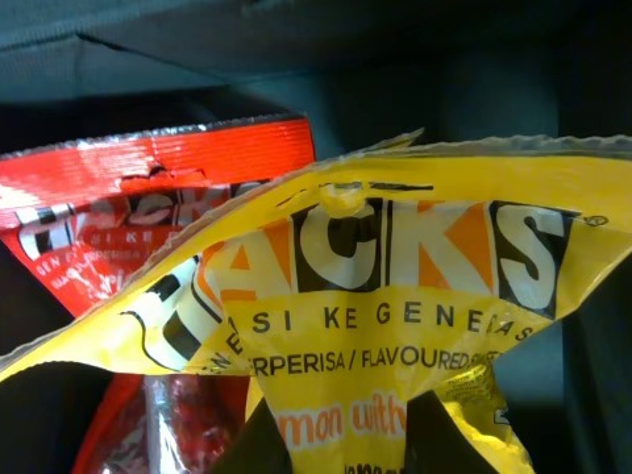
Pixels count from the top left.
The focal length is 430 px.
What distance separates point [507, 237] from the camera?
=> It's roughly 71 mm from the lens.
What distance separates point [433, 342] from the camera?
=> It's roughly 67 mm from the lens.
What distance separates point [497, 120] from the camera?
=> It's roughly 145 mm from the lens.
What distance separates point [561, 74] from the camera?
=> It's roughly 134 mm from the lens.
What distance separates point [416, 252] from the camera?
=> It's roughly 71 mm from the lens.
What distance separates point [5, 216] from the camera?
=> It's roughly 152 mm from the lens.
